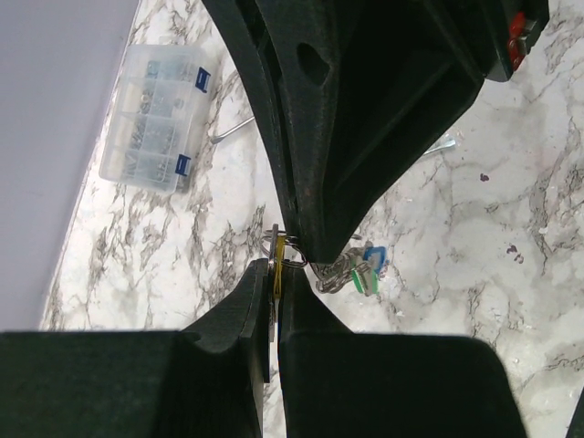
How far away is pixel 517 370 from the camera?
0.352 m

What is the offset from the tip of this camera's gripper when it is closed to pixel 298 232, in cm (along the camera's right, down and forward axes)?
(0.8, -1.6, -2.1)

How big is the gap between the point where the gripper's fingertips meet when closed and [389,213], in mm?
285

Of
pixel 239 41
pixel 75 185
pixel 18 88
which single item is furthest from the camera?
pixel 75 185

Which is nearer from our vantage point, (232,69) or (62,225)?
(232,69)

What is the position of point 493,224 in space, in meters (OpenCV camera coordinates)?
(0.207, 0.002, 0.370)

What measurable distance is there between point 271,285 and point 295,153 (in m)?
0.045

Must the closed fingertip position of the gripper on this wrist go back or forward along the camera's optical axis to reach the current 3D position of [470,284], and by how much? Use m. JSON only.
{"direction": "forward", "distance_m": 0.224}

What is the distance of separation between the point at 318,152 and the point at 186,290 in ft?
1.469

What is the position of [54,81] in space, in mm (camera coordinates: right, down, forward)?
(-348, -205, 510)

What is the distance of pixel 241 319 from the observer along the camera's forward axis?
0.277 ft

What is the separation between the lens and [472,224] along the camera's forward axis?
1.238 ft

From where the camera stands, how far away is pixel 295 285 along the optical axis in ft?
0.366

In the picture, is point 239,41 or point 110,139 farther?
point 110,139

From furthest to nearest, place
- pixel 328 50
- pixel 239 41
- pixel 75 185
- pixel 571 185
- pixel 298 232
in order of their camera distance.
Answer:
pixel 75 185, pixel 571 185, pixel 298 232, pixel 239 41, pixel 328 50

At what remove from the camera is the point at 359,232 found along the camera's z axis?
42.0 cm

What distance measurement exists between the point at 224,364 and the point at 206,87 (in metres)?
0.496

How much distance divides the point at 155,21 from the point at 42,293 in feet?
1.594

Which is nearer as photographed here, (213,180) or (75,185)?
(213,180)

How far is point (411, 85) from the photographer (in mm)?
99

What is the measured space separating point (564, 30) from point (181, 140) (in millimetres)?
451

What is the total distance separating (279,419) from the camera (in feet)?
1.424

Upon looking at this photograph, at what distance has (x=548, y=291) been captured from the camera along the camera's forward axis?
1.143 ft

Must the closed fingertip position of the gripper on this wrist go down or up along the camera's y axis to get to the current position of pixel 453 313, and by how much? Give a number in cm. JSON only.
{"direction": "down", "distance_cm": 7.6}

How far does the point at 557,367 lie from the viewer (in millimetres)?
341

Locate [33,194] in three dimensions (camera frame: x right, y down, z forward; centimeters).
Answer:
(-39.5, -4.3, 53.4)

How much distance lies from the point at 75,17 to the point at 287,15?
23.61 inches
